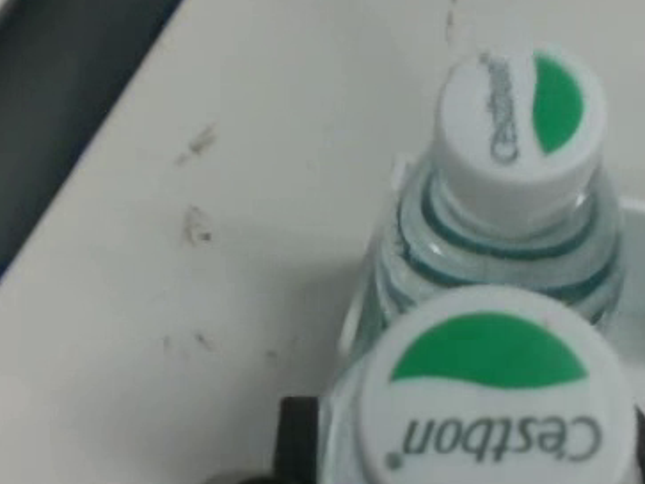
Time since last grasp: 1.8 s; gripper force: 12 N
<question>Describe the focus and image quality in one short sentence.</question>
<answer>The image is soft and slightly blurry, with little fine detail.</answer>
<question>Which of the Cestbon cap at (491, 426) and the surface at (267, 210) is the camera farther from?</question>
<answer>The surface at (267, 210).</answer>
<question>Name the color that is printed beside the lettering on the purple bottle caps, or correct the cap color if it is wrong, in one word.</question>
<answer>White</answer>
<question>What's the camera depth reading for the surface at (398, 397)?</question>
<answer>15.2 cm.</answer>
<question>Tell me how far into the scene the surface at (528, 468) sits, measured from the camera.</question>
<answer>14.4 cm.</answer>
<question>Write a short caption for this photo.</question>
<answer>Two clear bottles with branded caps stand near a scuffed pale surface, seen from above.</answer>
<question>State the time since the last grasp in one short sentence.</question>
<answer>The time since the last grasp is 1.8 s.</answer>
